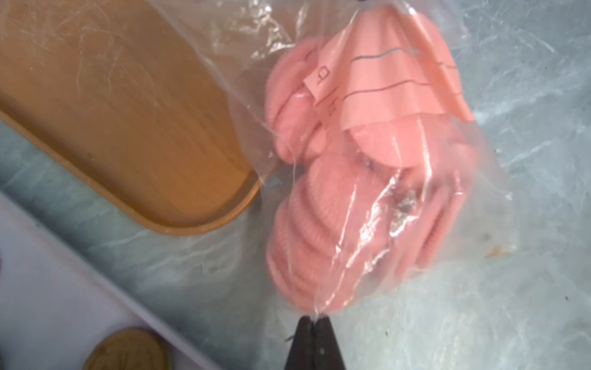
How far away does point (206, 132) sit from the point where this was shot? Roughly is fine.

16 centimetres

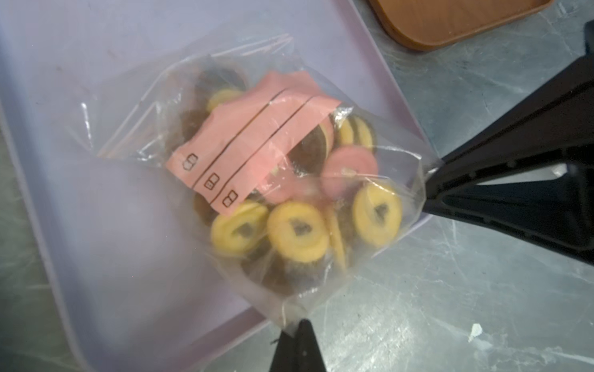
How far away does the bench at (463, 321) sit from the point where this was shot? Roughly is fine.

18 centimetres

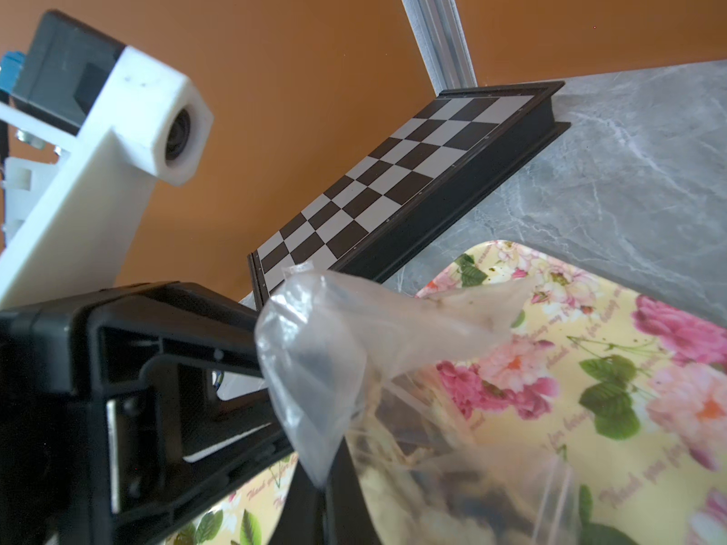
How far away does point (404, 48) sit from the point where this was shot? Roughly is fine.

44 centimetres

